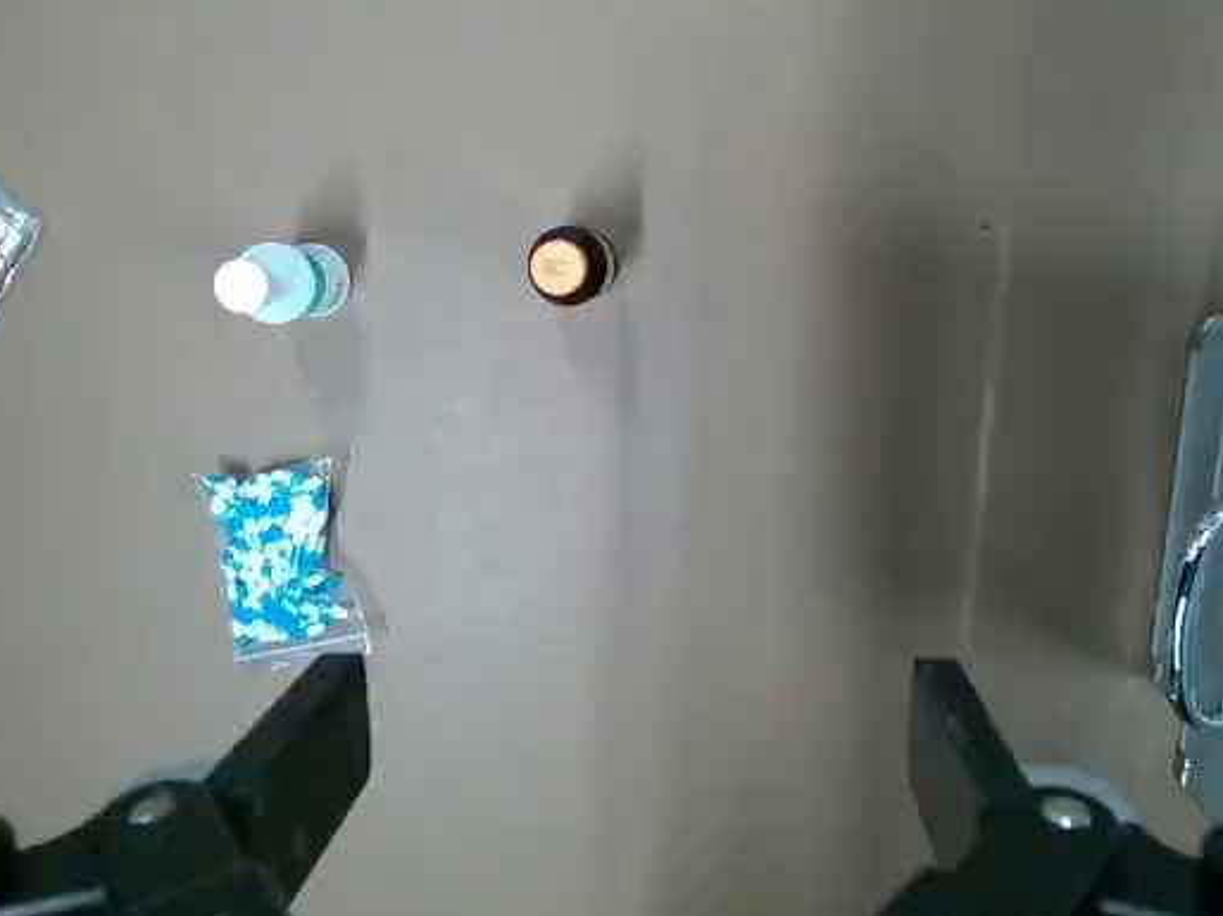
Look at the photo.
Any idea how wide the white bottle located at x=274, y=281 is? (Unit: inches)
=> 1.7in
